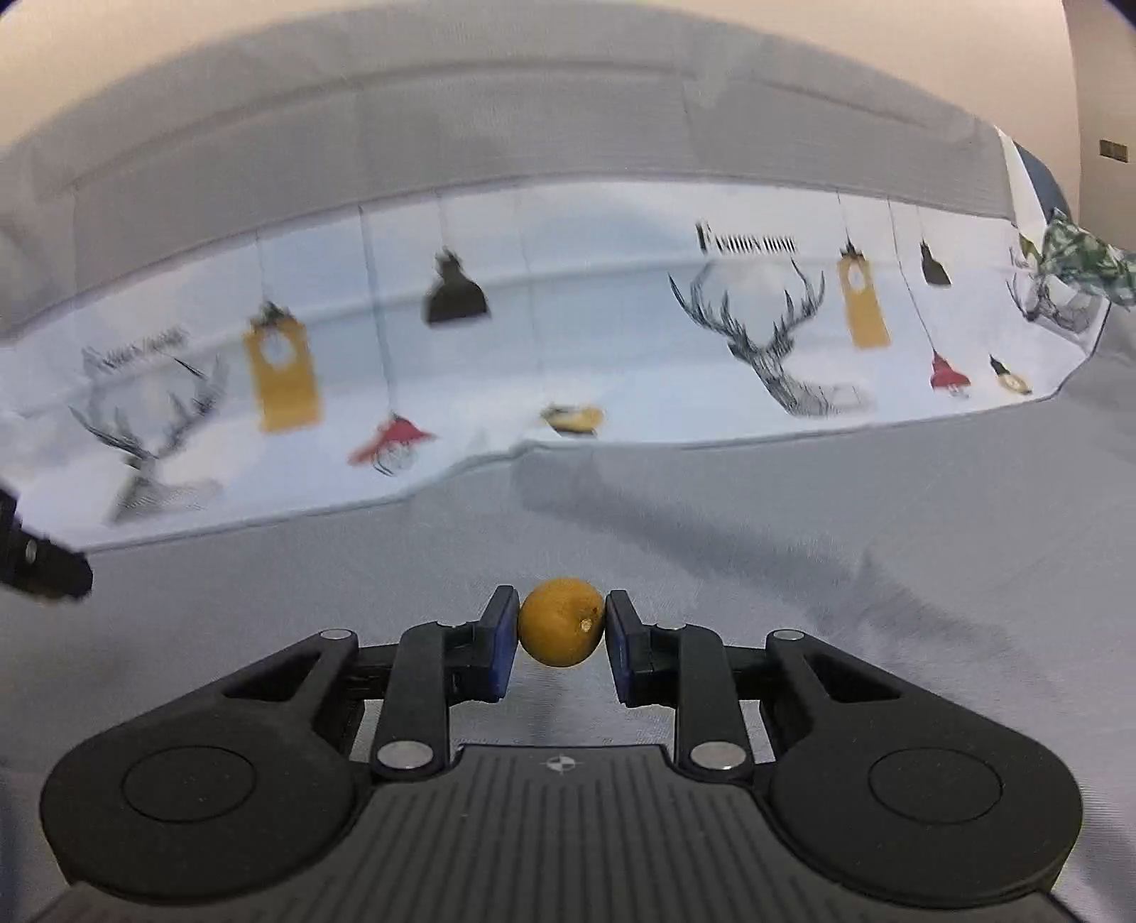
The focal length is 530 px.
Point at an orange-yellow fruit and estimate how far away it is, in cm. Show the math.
Position in the image: (561, 621)
Edges: (561, 578), (561, 667)
Apparent size = 667 - 578 = 89 px
Physical size ≈ 2.2 cm
Distance = focal length · physical size / apparent size = 530 · 2.2 / 89 = 13.1 cm
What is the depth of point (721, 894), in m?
0.036
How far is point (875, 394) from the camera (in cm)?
47.5
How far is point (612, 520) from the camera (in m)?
0.307
